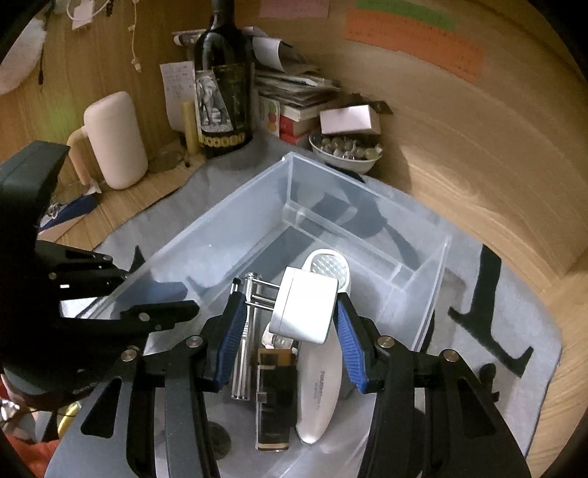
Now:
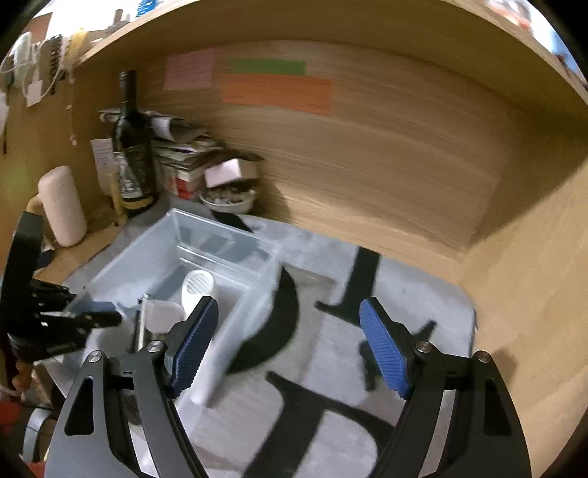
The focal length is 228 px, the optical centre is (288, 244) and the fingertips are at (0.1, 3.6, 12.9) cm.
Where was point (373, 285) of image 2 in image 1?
[494, 297]
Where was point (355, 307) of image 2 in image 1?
[482, 321]
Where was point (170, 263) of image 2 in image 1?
[271, 227]
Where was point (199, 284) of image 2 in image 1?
[331, 271]
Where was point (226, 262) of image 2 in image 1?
[353, 237]
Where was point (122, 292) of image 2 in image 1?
[197, 263]
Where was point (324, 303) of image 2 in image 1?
[456, 311]
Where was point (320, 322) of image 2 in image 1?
[452, 335]
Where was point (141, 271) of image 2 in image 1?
[231, 236]
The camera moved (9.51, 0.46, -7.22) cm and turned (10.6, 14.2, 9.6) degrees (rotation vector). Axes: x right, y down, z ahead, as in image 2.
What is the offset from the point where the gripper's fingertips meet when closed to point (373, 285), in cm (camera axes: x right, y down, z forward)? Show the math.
Same point in image 1: (494, 297)
Lens distortion: too large to triangulate
Depth by eye: about 31.4 cm
Right of the camera: about 12.4 cm
Down from the camera: about 6.1 cm
Offset = (right, down, depth) - fingertips = (12.4, 6.1, 31.4) - (0.1, 3.6, 12.9) = (12.3, 2.5, 18.5) cm
Would the fingertips close on that exact spot? no
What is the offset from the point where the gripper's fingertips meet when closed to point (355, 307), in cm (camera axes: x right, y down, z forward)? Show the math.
Same point in image 1: (482, 321)
Lens distortion: too large to triangulate
Depth by eye: about 28.5 cm
Right of the camera: about 8.9 cm
Down from the camera: about 8.3 cm
Offset = (right, down, depth) - fingertips = (8.9, 8.3, 28.5) - (0.1, 3.6, 12.9) = (8.8, 4.7, 15.6) cm
Would the fingertips close on that exact spot? no
